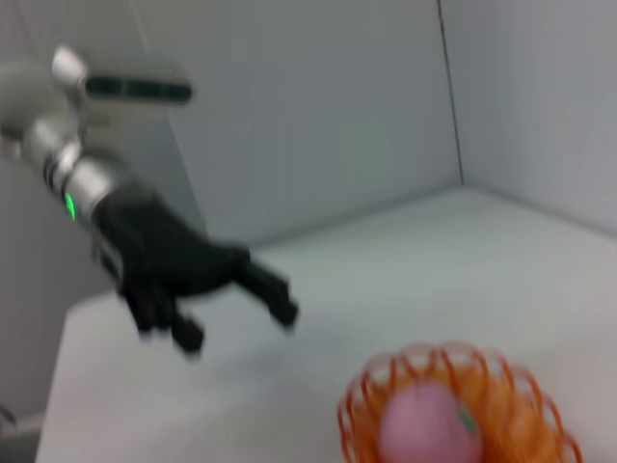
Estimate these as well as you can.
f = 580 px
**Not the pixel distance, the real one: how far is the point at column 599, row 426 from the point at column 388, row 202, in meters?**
Approx. 0.527 meters

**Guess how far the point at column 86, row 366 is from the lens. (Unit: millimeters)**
Approx. 617 millimeters

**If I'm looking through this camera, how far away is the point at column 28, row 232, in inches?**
Approx. 44.8 inches

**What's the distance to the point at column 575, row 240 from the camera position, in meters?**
Approx. 0.638 meters

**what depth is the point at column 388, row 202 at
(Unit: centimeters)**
Approx. 87.5 centimeters

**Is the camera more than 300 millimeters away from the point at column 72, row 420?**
Yes

